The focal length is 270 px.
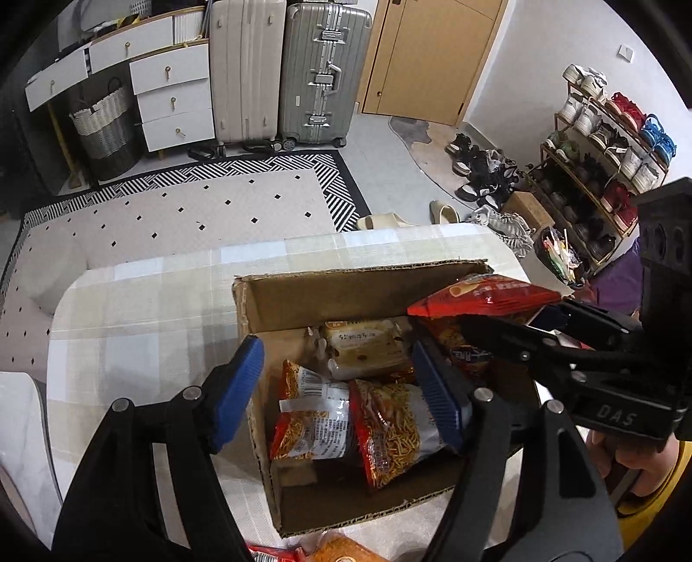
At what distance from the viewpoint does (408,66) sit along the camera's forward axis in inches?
64.81

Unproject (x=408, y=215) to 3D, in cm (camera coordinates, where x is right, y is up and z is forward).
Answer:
(35.4, 28.2, 127.3)

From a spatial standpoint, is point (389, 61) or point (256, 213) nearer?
point (256, 213)

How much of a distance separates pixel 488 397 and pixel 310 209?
1146mm

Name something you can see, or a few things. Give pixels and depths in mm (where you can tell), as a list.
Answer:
- orange snack pack [337, 549]
- checked tablecloth [129, 329]: 237 mm
- open cardboard box [346, 294]
- yellow cracker packet [367, 346]
- shoe rack [605, 143]
- rug [194, 216]: 1039 mm

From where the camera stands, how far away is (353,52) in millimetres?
1046

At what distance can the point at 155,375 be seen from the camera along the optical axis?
21.7 centimetres

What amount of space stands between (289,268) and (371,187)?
1.127m

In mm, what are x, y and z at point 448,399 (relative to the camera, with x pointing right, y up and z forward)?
(35, -41, 72)

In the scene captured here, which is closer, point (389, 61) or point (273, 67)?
point (273, 67)

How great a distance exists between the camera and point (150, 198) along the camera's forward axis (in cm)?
108.1

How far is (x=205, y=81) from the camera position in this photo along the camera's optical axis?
3.242 feet

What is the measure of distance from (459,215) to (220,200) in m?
1.235

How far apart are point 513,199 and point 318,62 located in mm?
1382

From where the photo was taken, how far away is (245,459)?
19.2 centimetres

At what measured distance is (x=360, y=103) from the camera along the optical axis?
1.894 meters

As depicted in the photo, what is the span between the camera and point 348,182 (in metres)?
1.329

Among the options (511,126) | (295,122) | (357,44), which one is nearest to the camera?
(357,44)
